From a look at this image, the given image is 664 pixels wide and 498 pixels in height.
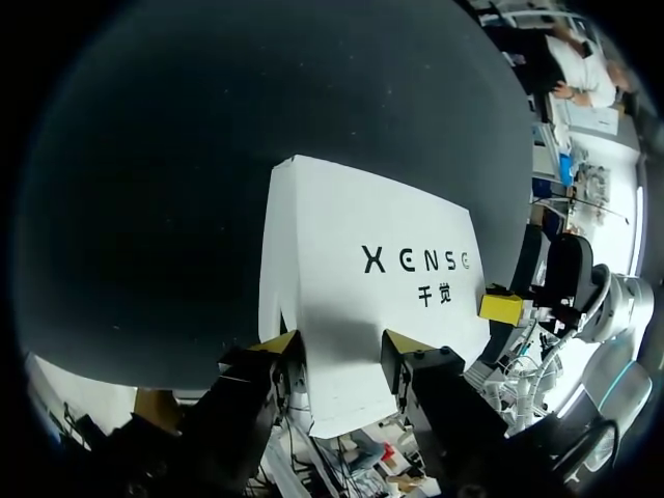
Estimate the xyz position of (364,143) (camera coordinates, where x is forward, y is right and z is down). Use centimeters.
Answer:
(17.4, 2.0, -9.9)

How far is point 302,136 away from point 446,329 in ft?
0.607

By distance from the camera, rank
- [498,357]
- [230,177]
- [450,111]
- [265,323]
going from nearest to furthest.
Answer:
[230,177] → [265,323] → [450,111] → [498,357]

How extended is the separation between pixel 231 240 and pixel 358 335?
0.110 meters

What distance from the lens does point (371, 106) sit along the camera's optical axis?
165 mm

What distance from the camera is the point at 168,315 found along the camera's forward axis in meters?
0.132

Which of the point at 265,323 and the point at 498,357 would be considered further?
the point at 498,357

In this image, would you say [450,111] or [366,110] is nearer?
[366,110]

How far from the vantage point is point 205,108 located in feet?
0.347

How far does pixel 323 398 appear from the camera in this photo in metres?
0.096

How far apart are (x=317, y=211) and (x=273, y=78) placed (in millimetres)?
121

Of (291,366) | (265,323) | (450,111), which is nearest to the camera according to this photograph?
(291,366)

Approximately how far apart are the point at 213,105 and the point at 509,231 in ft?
1.837

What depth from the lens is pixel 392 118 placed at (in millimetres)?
179

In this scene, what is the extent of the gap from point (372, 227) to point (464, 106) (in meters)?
0.271

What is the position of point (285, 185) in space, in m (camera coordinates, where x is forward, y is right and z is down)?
(0.117, -0.032, -0.041)

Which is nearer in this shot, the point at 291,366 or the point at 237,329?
the point at 291,366

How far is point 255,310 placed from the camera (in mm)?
170

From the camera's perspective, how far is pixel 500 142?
0.953 feet

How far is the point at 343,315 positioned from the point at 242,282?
0.094 metres

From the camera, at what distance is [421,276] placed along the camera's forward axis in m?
0.141

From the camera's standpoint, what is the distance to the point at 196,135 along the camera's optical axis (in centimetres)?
11.0

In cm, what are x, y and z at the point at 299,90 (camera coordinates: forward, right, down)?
(13.3, -3.3, -13.0)
